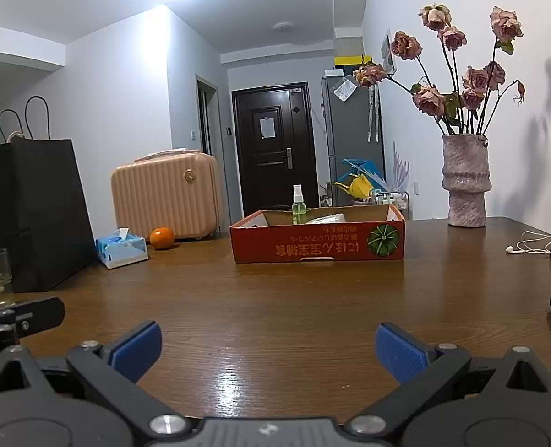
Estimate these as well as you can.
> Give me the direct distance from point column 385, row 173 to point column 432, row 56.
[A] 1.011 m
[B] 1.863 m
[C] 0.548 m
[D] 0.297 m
[B] 1.863 m
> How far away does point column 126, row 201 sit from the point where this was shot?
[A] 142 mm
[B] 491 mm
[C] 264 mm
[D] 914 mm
[D] 914 mm
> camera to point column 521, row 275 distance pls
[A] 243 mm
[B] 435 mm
[B] 435 mm
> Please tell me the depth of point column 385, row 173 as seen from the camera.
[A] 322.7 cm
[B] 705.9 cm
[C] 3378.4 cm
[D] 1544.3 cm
[A] 322.7 cm
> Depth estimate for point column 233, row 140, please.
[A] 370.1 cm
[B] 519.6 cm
[B] 519.6 cm
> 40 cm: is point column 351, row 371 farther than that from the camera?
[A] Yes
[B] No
[B] No
